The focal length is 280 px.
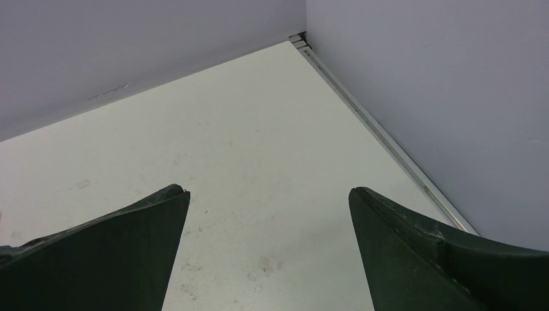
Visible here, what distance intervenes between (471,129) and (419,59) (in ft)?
0.398

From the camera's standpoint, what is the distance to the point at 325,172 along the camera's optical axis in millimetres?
460

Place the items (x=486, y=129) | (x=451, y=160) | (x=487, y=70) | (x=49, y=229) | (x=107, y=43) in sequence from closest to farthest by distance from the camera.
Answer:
(x=487, y=70) → (x=486, y=129) → (x=451, y=160) → (x=49, y=229) → (x=107, y=43)

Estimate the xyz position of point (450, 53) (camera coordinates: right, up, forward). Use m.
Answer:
(0.227, 0.129, 0.354)

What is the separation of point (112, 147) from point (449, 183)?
0.598 metres

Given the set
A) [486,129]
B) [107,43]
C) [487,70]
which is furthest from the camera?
[107,43]

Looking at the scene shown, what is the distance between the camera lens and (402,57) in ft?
1.425

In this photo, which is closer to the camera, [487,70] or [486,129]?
[487,70]

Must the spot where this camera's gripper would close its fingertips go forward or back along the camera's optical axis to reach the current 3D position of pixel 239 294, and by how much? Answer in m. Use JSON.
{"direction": "forward", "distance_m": 0.215}

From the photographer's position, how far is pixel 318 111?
1.780ft

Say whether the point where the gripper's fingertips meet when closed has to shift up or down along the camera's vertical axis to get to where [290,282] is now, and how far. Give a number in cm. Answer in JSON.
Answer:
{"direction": "down", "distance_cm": 14.9}

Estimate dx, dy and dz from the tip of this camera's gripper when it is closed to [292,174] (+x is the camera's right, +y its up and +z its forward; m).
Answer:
(0.036, -0.014, 0.316)

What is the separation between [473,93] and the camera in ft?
1.126

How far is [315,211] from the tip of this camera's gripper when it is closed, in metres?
0.288

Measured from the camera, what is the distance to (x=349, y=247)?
1.263 ft

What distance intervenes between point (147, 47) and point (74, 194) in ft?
1.116

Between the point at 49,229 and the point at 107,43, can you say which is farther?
the point at 107,43

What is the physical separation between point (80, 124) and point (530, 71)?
2.438 feet

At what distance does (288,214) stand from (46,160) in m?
0.489

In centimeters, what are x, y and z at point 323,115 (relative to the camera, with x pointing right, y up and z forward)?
(9.7, 7.6, 53.7)

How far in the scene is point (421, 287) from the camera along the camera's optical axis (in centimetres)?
7.9

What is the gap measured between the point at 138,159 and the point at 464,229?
1.772 feet

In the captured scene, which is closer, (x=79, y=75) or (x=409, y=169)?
(x=409, y=169)

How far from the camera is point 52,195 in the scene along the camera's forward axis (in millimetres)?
493

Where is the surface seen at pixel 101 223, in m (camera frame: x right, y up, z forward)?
(-0.055, -0.022, 0.089)

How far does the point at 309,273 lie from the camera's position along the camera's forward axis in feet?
1.217

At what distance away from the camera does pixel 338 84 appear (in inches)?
23.15
